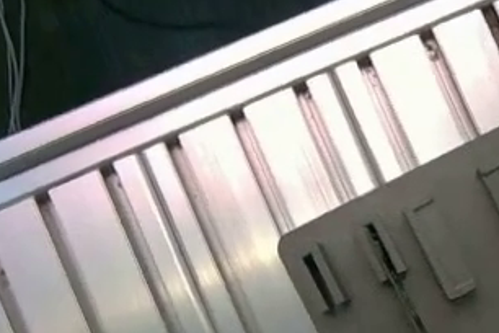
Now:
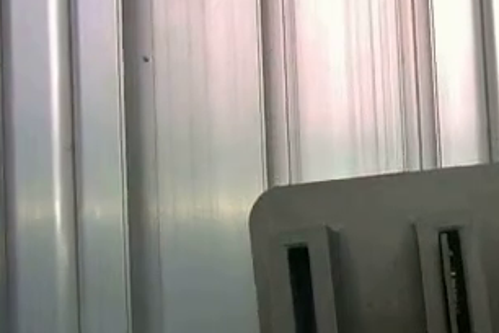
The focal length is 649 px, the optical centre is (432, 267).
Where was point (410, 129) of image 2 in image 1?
[336, 184]
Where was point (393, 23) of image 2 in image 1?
[309, 136]
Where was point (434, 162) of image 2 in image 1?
[354, 194]
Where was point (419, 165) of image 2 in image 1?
[347, 198]
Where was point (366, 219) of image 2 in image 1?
[331, 233]
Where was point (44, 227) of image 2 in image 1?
[183, 293]
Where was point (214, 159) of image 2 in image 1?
[250, 232]
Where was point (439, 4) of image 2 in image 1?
[327, 119]
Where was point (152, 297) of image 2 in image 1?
[246, 307]
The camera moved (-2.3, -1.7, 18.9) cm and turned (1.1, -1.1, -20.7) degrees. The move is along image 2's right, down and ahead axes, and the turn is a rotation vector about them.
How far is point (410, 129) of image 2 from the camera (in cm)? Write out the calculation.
Same point in image 1: (336, 184)
Lens distortion: small
With the camera's turn undone = (336, 184) rotated by (-1.1, 1.1, 20.7) degrees = (382, 170)
Shift in y = 170 − 129 = 41 px
Pixels from centre = 170 − 267 = -97 px
Depth = (focal length × move down − pixels from centre × move ahead) / shift = (649 × (-1.7) − (-97) × 18.9) / 41 = (-1103.3 − (-1833.3)) / 41 = 730 / 41 = 17.8 cm
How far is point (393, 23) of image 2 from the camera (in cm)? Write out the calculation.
Same point in image 1: (309, 136)
Lens distortion: small
With the camera's turn undone = (309, 136) rotated by (-1.1, 1.1, 20.7) degrees = (374, 116)
Shift in y = 116 − 23 = 93 px
Pixels from centre = 116 − 267 = -151 px
Depth = (focal length × move down − pixels from centre × move ahead) / shift = (649 × (-1.7) − (-151) × 18.9) / 93 = (-1103.3 − (-2853.9)) / 93 = 1750.6 / 93 = 18.8 cm
